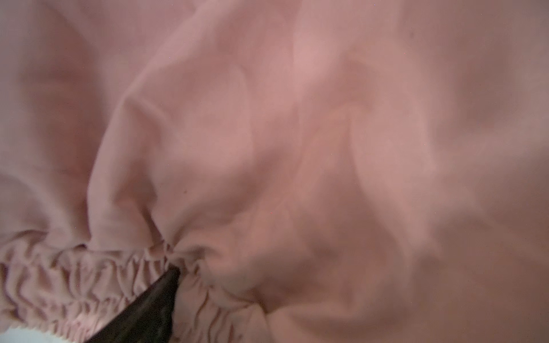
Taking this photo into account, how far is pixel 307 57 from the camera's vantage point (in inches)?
3.55

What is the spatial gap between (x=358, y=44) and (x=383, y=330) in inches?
4.61

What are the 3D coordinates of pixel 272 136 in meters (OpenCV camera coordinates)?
(0.000, -0.013, 0.090)

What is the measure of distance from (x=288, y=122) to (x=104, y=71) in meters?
0.096

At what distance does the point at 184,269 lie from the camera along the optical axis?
0.093 metres

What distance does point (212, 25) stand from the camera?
0.293ft

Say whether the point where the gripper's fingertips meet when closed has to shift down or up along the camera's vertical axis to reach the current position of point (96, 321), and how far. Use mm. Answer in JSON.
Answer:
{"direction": "down", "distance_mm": 23}

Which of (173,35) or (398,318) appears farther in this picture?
(173,35)

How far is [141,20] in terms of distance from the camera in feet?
0.314

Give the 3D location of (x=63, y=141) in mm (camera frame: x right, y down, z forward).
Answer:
(-100, -11, 92)

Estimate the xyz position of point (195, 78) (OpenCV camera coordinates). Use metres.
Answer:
(-0.036, -0.039, 0.090)

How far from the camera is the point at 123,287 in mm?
96

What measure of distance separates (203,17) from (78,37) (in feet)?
0.216

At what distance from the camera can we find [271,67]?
0.091 meters

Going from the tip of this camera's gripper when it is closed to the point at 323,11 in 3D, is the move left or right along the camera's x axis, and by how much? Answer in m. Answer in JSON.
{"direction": "right", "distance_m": 0.024}

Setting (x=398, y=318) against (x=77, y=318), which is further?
(x=77, y=318)

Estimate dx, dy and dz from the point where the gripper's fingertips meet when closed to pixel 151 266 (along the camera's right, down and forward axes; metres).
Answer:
(-0.060, -0.005, 0.001)

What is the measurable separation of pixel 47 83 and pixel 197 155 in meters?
0.076

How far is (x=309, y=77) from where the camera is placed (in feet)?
0.295

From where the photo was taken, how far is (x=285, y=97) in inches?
3.56

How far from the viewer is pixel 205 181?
9.0 cm

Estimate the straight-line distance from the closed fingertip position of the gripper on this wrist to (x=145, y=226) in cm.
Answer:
6.7

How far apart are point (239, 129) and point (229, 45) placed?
3.8cm

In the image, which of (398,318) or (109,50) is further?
(109,50)
